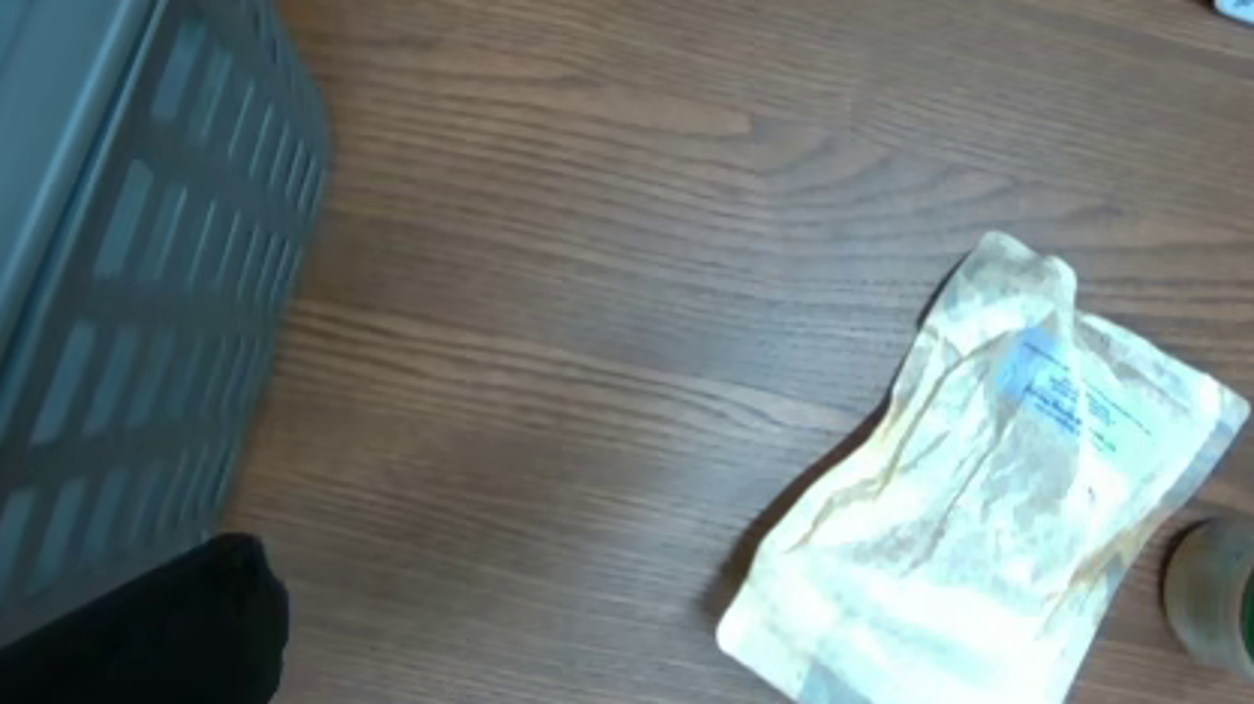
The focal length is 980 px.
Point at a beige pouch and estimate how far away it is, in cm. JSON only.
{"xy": [939, 570], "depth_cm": 41.3}
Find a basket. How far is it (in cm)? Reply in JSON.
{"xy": [64, 121], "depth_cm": 15.7}
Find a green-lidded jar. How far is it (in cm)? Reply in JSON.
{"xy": [1252, 573], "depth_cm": 38.4}
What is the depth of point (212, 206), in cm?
27.7
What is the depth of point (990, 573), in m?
0.413
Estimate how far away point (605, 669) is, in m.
0.414
